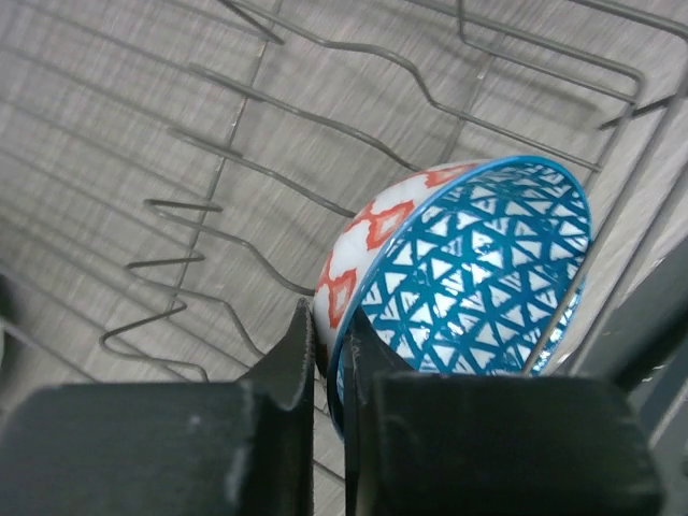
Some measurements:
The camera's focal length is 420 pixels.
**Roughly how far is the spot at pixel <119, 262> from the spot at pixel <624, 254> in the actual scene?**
roughly 29.3 cm

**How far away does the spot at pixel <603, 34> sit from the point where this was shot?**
roughly 19.5 cm

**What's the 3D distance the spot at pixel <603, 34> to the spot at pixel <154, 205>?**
roughly 26.1 cm

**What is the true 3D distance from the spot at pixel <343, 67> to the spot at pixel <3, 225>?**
roughly 26.6 cm

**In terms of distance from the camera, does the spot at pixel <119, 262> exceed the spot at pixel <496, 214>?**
yes

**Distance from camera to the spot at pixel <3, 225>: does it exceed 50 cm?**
no

